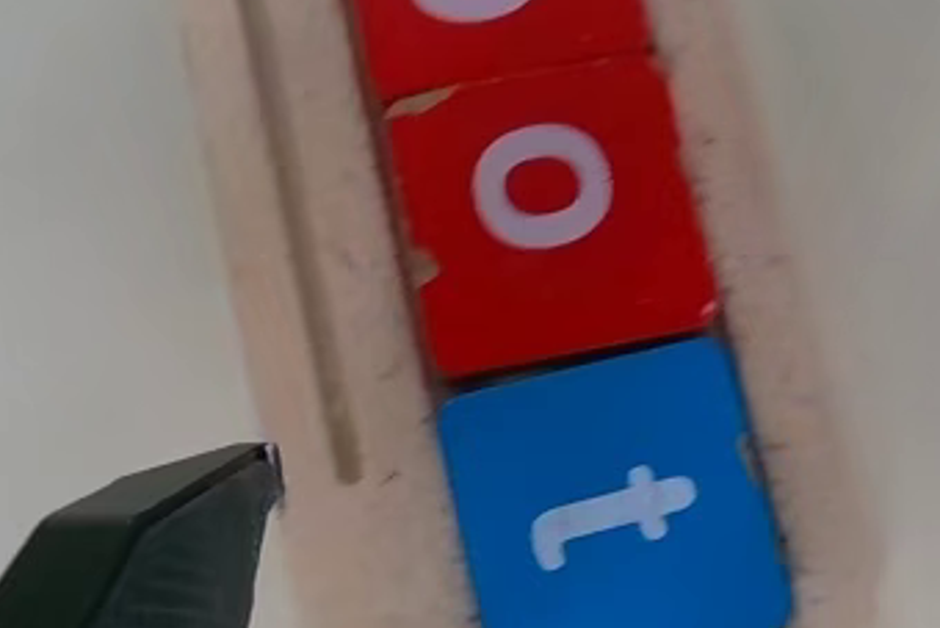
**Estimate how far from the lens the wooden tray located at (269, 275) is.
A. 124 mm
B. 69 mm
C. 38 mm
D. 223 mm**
A. 124 mm

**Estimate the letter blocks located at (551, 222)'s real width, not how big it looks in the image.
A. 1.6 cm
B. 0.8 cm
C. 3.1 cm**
C. 3.1 cm

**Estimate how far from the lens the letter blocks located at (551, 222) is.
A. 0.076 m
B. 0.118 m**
B. 0.118 m

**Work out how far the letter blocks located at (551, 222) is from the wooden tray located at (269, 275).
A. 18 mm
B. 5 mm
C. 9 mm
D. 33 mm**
D. 33 mm

